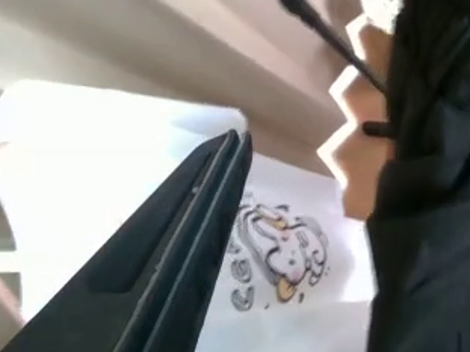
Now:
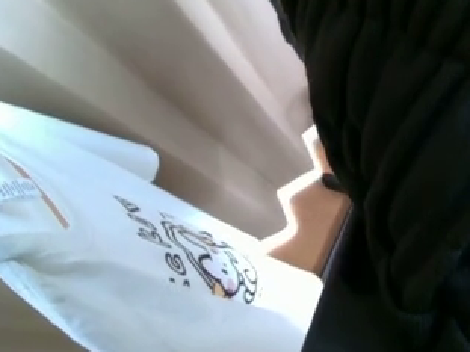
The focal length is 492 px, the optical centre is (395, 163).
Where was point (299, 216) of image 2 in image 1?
[346, 168]
